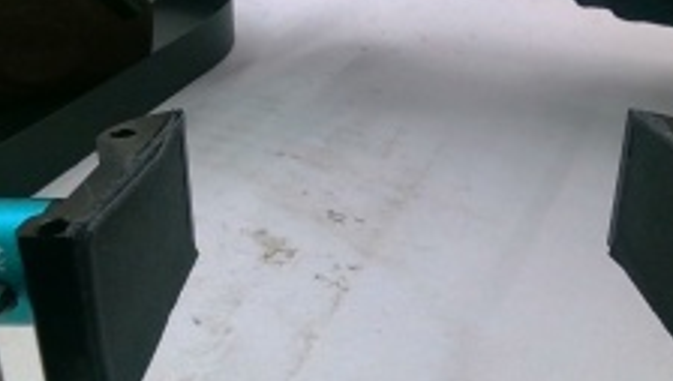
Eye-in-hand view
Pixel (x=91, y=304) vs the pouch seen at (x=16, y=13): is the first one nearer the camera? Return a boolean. True
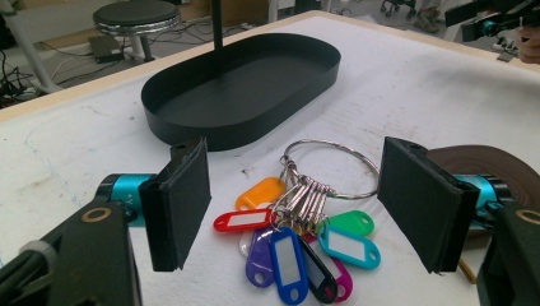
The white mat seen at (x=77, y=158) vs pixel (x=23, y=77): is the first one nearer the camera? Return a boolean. True
